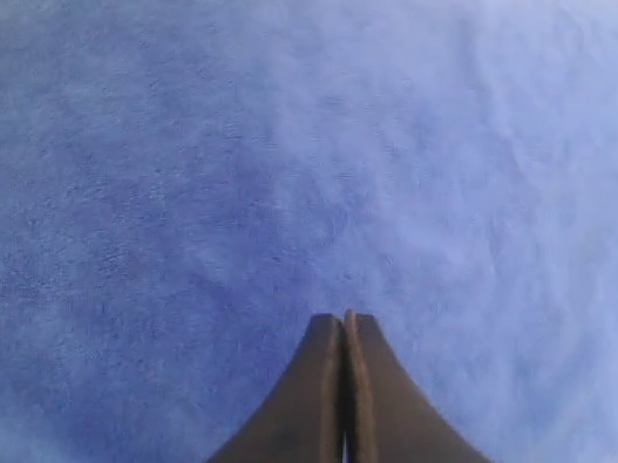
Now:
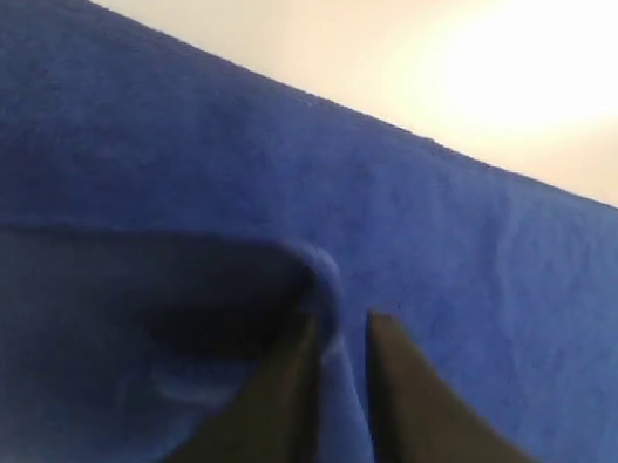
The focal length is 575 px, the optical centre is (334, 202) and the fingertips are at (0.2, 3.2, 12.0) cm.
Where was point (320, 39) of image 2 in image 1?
out of view
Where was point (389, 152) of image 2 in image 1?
out of view
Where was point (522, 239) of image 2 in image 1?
[505, 35]
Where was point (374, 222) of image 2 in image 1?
[330, 40]
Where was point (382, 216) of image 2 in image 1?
[338, 33]
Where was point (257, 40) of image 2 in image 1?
out of view
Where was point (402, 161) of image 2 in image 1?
out of view
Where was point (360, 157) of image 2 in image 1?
out of view
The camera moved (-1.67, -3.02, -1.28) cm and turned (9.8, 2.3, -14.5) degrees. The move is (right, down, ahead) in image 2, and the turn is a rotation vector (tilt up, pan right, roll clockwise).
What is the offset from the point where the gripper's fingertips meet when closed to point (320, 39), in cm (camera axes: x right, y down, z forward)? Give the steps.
In image 1: out of view, so can't triangulate
Depth ≈ 22.8 cm
Right of the camera = (x - centre x) × depth / focal length = (320 - 334) × 22.8 / 575 = -0.6 cm
Down from the camera = (y - centre y) × depth / focal length = (39 - 202) × 22.8 / 575 = -6.5 cm
Offset = (right, down, depth) - fingertips = (-0.6, -6.5, 22.8) - (0.2, 3.2, 12.0) = (-0.8, -9.7, 10.8) cm
Between the fingers? no
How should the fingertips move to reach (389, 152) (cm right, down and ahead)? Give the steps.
In image 1: out of view, so can't triangulate
Depth ≈ 24.8 cm
Right of the camera = (x - centre x) × depth / focal length = (389 - 334) × 24.8 / 575 = 2.4 cm
Down from the camera = (y - centre y) × depth / focal length = (152 - 202) × 24.8 / 575 = -2.2 cm
Offset = (right, down, depth) - fingertips = (2.4, -2.2, 24.8) - (0.2, 3.2, 12.0) = (2.2, -5.4, 12.8) cm
Between the fingers? no
